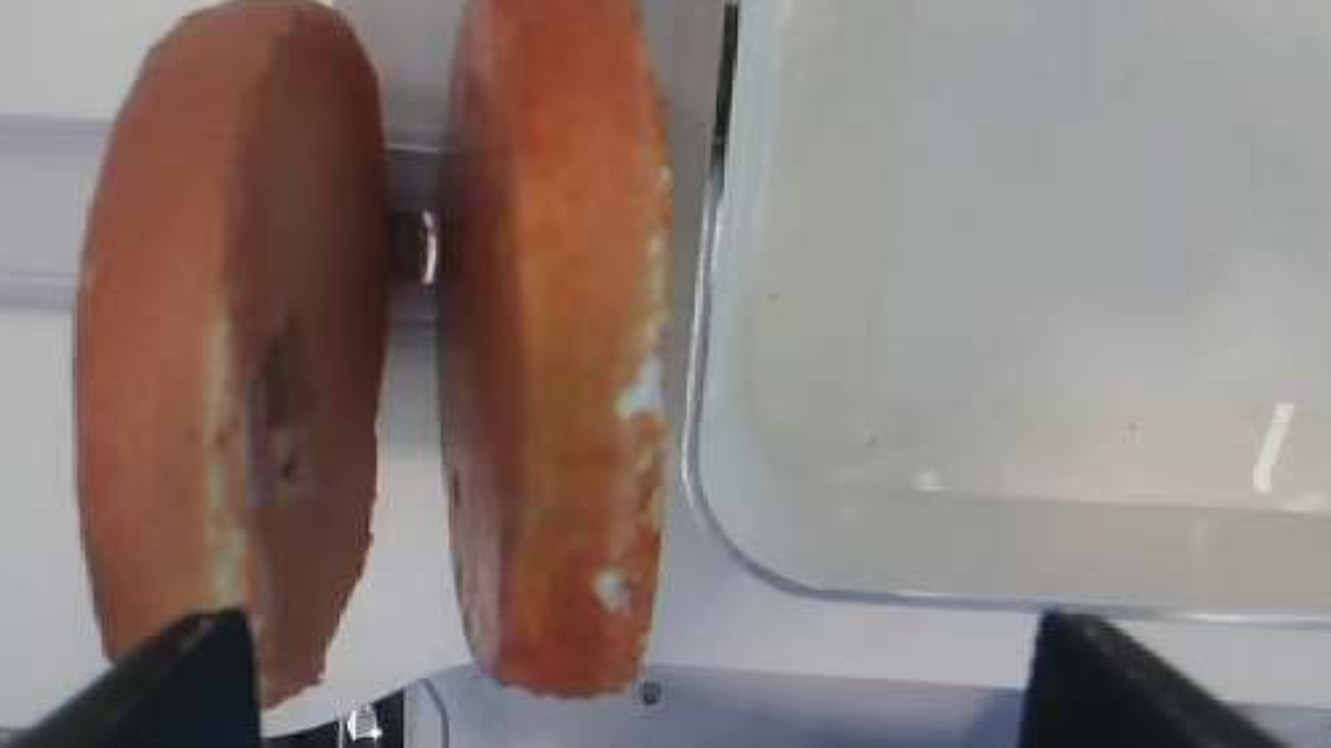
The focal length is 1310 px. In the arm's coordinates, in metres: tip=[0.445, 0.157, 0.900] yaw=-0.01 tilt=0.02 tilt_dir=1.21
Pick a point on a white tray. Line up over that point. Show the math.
White tray: at (1097, 276)
Spot straight below the gripper: (639, 531)
Error right in the image ≈ 0.083 m
Error up in the image ≈ 0.001 m
Image right, in the arm's axes = (cos(yaw), sin(yaw)) = (cos(-0.01), sin(-0.01)) = (1.000, -0.010)
Image up, in the arm's axes = (-sin(yaw), cos(yaw)) = (0.010, 1.000)
Move = error right × image right + error up × image up = 0.083 × (1.000, -0.010) + 0.001 × (0.010, 1.000) = (0.083, 0.000) m
Target = tip + move = (0.445, 0.157) + (0.083, 0.000) = (0.528, 0.157) m
Distance to move = √(0.083² + 0.000²) = 0.083 m
Lined up to begin with (within 0.02 m)? 0.083 ≥ 0.02, so no
